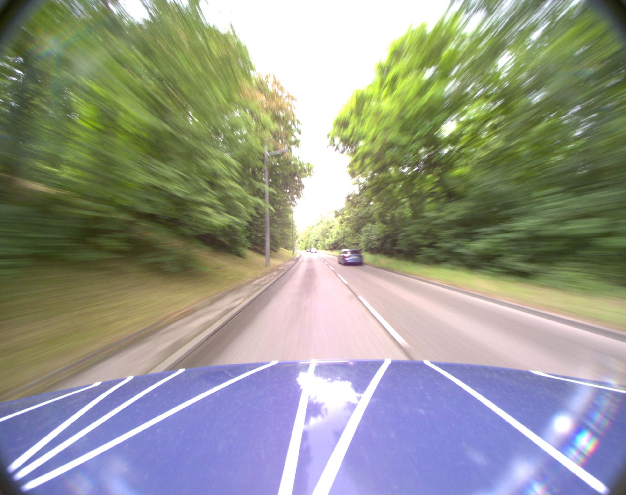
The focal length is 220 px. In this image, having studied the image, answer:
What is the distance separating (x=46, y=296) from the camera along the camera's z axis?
4146 mm

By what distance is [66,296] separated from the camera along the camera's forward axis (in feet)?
14.3

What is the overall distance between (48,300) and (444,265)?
535 inches

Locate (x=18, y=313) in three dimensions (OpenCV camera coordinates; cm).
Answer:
(-482, 103, 358)

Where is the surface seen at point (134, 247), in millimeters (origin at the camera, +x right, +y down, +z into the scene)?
(-6662, -87, 8163)

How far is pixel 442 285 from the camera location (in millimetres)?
8329

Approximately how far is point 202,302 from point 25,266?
350 cm

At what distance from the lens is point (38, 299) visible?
3987 mm

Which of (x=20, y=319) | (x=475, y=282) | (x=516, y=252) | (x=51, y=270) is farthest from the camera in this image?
(x=475, y=282)

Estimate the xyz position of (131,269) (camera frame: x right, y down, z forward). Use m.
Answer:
(-5.55, 0.58, 6.69)

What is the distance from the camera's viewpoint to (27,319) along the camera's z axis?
3.54m

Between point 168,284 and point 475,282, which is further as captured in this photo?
point 475,282

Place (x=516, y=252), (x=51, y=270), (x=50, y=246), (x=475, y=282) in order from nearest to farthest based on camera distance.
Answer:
(x=51, y=270)
(x=50, y=246)
(x=516, y=252)
(x=475, y=282)

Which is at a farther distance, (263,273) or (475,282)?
(263,273)

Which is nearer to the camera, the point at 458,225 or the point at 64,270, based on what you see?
the point at 64,270

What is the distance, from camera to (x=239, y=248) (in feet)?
52.7

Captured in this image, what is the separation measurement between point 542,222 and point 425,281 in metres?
4.25

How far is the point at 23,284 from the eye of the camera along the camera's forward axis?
13.5 ft

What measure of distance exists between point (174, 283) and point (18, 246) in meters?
3.39

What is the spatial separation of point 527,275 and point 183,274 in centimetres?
1229

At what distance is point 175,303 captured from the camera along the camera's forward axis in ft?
19.3

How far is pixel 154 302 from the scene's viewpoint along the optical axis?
5607mm

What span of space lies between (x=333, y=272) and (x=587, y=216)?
36.3 ft
